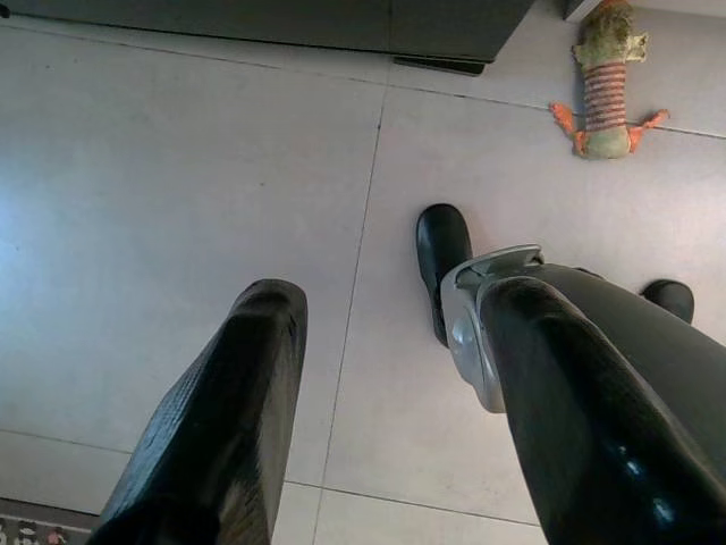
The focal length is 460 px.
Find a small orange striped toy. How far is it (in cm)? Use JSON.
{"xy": [608, 45], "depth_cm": 53.7}
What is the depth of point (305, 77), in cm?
59.2
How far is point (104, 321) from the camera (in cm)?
65.9
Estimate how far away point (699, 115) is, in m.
0.577
